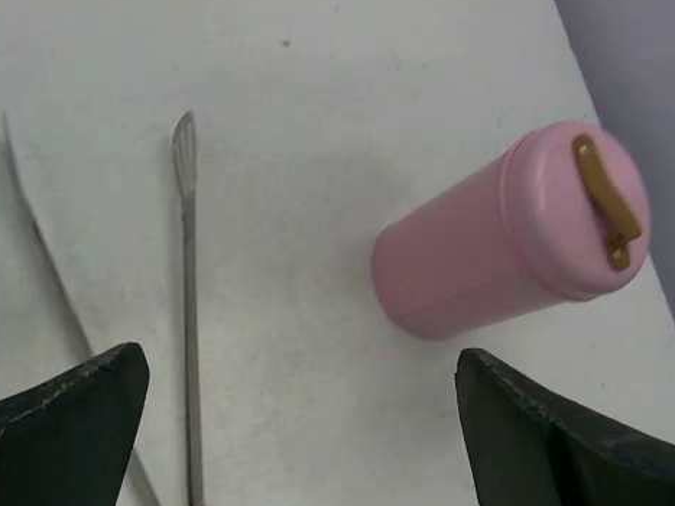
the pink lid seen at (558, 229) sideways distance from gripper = Right 5 in
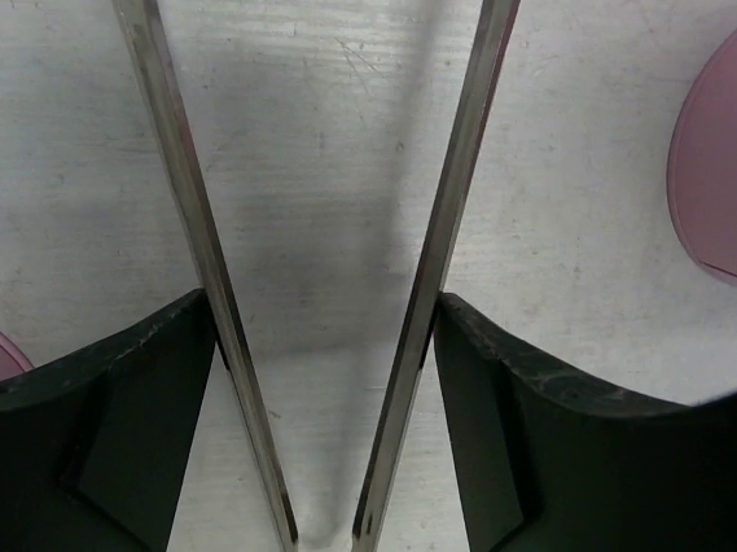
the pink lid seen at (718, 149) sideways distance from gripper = Right 5 in
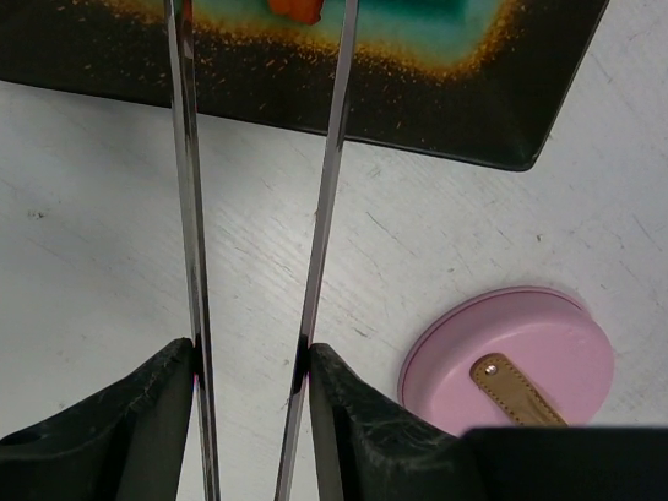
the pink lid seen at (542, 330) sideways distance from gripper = Right 5 in
